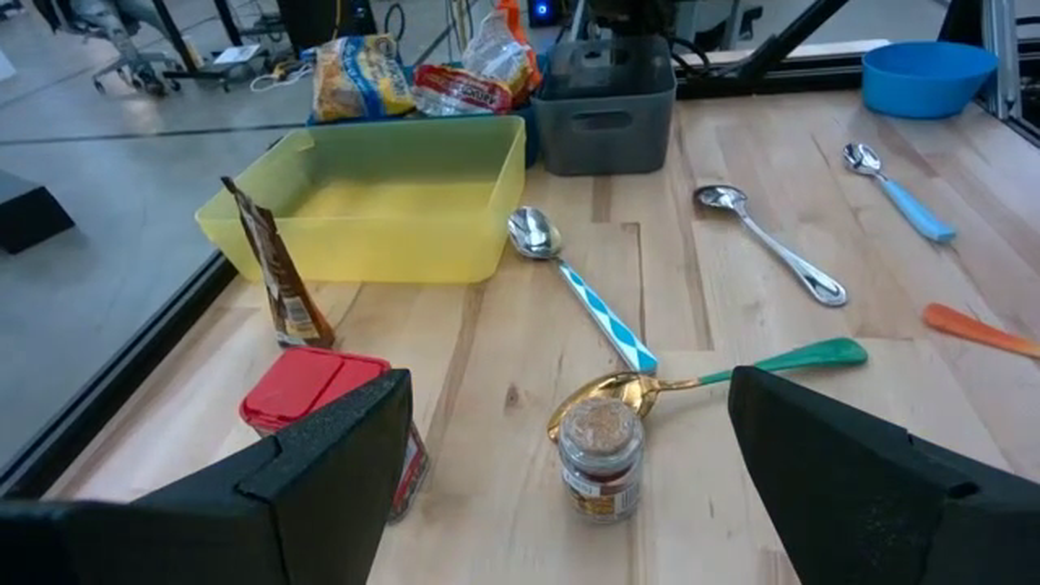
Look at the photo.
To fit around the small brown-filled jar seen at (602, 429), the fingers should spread 0.036 m.
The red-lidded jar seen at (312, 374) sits 0.253 m from the camera.
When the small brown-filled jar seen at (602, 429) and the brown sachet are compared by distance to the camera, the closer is the small brown-filled jar.
